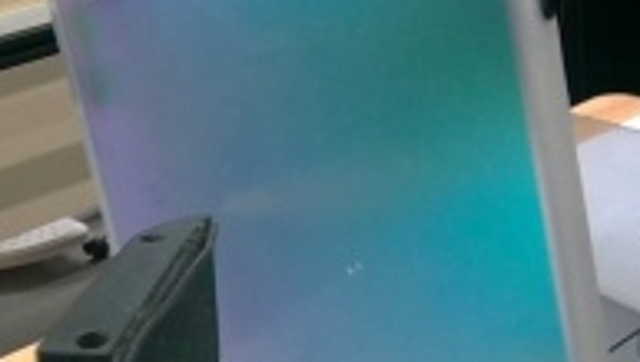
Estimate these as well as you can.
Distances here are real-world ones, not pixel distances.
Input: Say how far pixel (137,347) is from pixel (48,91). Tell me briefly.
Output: They're about 1.34m apart.
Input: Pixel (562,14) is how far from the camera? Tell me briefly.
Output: About 1.49m.
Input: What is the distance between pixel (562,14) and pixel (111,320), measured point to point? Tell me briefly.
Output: The distance is about 1.55m.
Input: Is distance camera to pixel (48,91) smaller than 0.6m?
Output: no
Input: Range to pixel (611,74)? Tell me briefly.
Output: 1.46m, roughly.
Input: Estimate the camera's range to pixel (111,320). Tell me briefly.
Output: It's roughly 0.07m from the lens.
